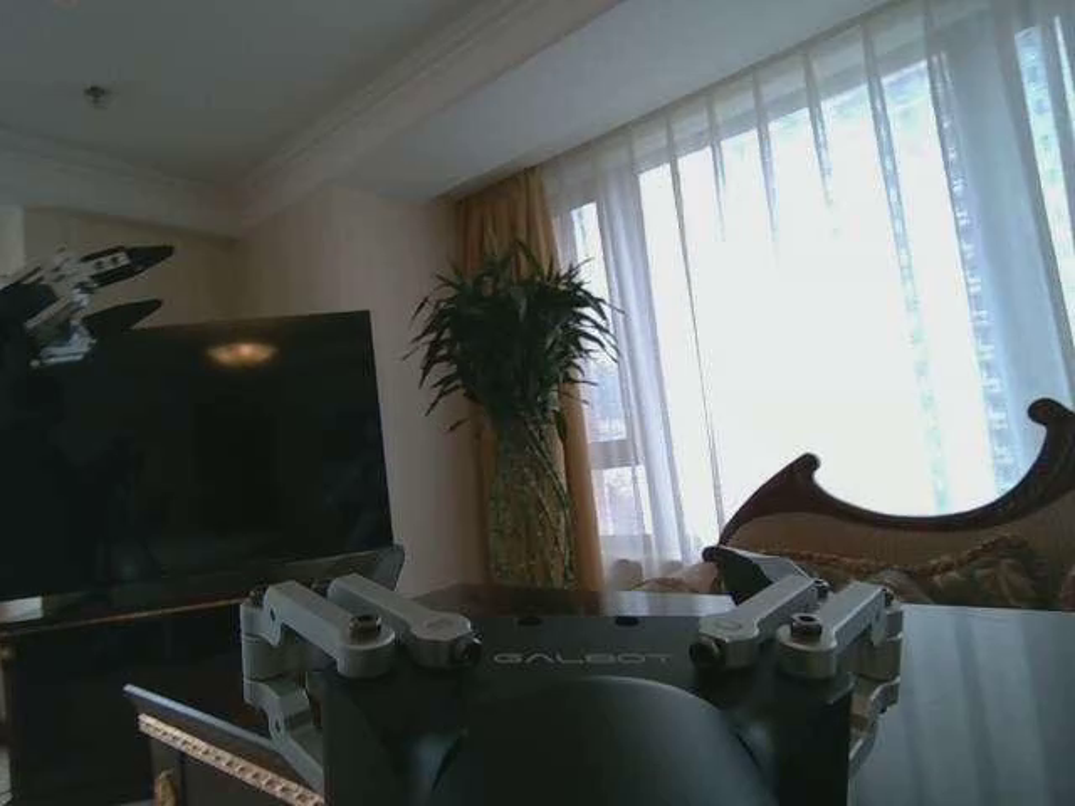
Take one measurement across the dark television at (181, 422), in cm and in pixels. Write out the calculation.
True size: about 89.1 cm
Edges: (172, 327), (197, 574)
Apparent size = sqrt((197 - 172)^2 + (574 - 327)^2) = 248 px
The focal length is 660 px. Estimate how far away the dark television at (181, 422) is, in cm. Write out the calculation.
Distance from the camera = focal length * true size / apparent size = 660 * 89.1 / 248 = 237.1 cm
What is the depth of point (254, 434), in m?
2.377
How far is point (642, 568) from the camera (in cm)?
277.8
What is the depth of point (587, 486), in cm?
286.4
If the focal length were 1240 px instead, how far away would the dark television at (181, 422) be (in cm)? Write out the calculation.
Distance from the camera = focal length * true size / apparent size = 1240 * 89.1 / 248 = 445.5 cm
